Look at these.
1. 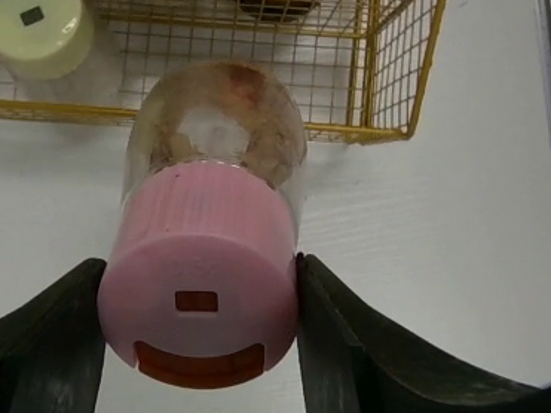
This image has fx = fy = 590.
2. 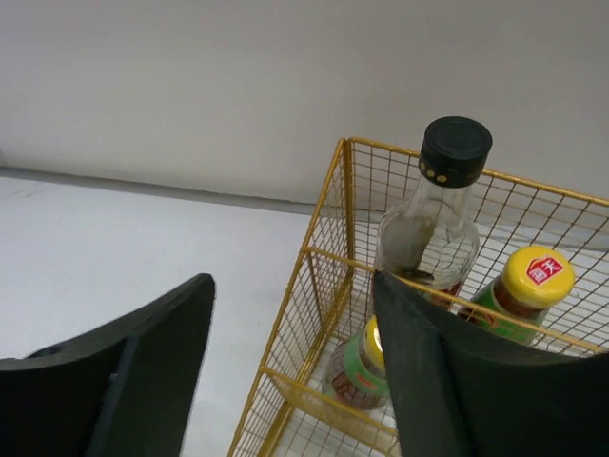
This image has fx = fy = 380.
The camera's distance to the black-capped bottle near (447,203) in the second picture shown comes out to 19.9 cm.
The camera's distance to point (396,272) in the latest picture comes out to 24.0 cm.
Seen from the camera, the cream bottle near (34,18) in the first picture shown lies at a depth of 24.7 cm.
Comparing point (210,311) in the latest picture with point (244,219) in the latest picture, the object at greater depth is point (244,219) in the latest picture.
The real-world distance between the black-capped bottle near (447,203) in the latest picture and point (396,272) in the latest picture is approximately 6.1 cm.
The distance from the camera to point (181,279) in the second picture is 48.8 cm.
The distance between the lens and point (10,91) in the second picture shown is 50.7 cm.
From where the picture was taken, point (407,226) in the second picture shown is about 22.9 cm away.
